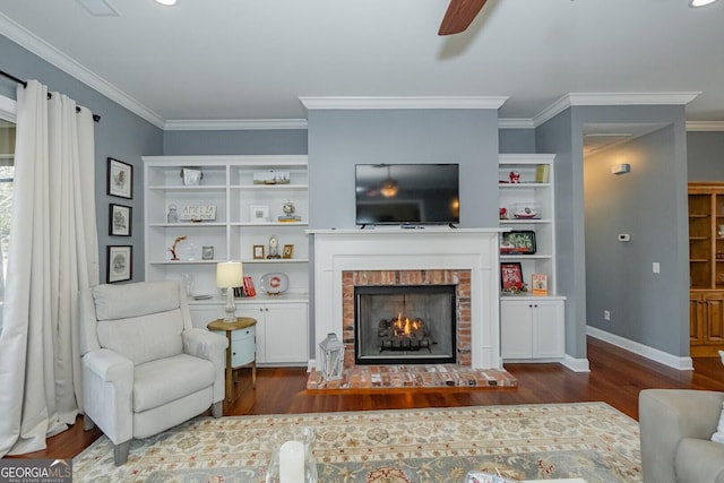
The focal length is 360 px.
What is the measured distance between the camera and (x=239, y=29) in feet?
8.06

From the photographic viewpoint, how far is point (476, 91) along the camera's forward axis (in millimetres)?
3482

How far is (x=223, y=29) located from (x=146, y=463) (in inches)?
111

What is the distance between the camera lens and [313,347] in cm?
377

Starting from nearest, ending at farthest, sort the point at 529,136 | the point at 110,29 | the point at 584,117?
the point at 110,29, the point at 584,117, the point at 529,136

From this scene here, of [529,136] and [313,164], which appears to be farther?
[529,136]

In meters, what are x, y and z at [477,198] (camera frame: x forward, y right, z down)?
(3.73, 1.20, -0.44)

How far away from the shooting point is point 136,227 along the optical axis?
3.77m

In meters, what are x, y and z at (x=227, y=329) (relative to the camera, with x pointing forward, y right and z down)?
(3.11, -1.15, 0.76)

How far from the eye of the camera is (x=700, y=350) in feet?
13.3

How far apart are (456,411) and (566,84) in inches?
120

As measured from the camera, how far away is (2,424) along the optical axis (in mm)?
2213

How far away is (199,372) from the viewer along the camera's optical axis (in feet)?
8.33

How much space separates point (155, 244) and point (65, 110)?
5.62 ft

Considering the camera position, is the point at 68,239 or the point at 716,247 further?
the point at 716,247

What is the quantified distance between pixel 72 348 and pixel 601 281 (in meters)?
5.77

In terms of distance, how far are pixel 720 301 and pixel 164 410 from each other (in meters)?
5.57

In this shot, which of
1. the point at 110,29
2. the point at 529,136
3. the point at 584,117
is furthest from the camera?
the point at 529,136

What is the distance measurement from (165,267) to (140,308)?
1.55 m

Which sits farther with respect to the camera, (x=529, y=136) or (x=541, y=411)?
(x=529, y=136)

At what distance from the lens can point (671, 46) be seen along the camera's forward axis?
2711 millimetres

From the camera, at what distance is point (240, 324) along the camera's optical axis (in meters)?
3.23

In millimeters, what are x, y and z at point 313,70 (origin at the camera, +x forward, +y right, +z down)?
(3043, -405, -1438)
